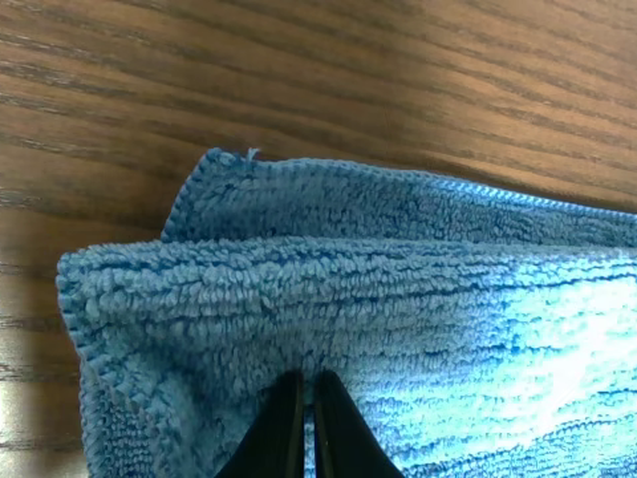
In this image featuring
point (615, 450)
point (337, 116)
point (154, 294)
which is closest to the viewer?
point (154, 294)

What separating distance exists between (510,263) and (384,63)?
0.188 ft

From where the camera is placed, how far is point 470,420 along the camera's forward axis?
0.116 meters

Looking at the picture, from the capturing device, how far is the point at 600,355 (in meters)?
0.131

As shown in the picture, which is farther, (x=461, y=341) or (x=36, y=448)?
(x=461, y=341)

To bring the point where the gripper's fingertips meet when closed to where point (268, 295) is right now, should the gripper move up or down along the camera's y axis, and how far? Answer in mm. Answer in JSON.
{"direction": "up", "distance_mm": 23}

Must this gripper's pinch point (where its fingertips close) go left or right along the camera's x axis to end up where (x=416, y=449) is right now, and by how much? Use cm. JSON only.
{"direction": "right", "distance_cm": 3.0}

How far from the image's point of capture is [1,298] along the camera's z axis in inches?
3.07

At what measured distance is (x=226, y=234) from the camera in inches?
3.56

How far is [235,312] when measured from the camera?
82mm

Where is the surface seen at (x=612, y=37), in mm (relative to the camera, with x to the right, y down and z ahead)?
(92, -63, 137)

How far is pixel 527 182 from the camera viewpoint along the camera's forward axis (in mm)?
129

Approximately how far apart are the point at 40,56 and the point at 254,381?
0.243 ft

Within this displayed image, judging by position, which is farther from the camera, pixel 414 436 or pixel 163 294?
pixel 414 436

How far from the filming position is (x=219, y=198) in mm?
88

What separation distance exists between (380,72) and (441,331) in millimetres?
64

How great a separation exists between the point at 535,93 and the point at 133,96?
0.358 ft

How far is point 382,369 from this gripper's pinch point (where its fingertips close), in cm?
2.0

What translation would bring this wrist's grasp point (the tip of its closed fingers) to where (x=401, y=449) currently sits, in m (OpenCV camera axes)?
(0.026, 0.020, 0.015)

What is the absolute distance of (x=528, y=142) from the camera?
12.8cm

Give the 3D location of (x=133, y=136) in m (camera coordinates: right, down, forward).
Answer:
(-0.037, -0.020, 0.084)

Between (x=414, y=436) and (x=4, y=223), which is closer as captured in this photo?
(x=4, y=223)

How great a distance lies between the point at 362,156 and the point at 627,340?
0.103 metres

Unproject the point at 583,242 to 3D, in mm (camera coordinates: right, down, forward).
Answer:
(82, 1, 136)

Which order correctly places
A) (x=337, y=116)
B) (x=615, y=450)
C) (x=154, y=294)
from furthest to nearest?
(x=615, y=450), (x=337, y=116), (x=154, y=294)

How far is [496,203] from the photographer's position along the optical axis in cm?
12.0

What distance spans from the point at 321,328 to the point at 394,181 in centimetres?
3.9
